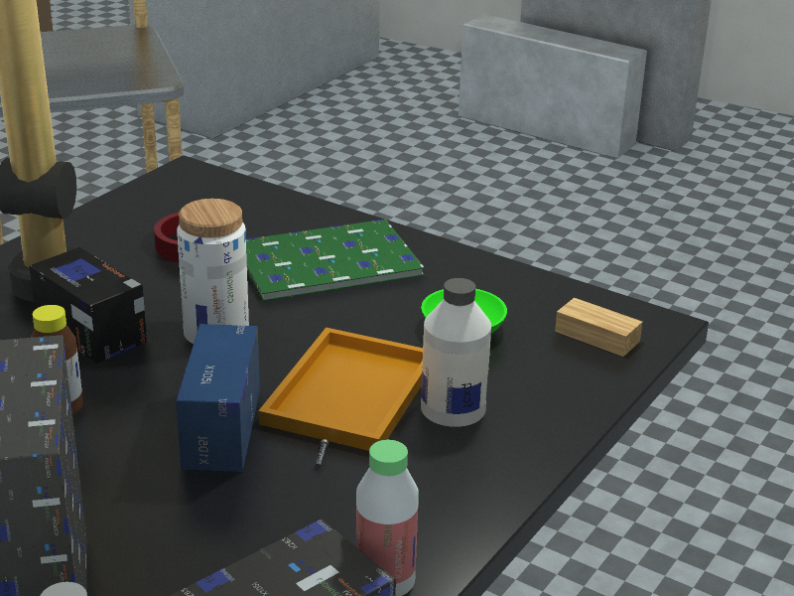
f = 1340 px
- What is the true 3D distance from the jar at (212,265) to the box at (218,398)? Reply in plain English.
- Just about 0.20 m.
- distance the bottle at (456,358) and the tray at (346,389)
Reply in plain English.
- I get 0.14 m.
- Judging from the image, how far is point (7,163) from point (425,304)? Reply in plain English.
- ~0.47 m
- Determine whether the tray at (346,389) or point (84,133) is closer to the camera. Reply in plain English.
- The nearer one is the tray at (346,389).
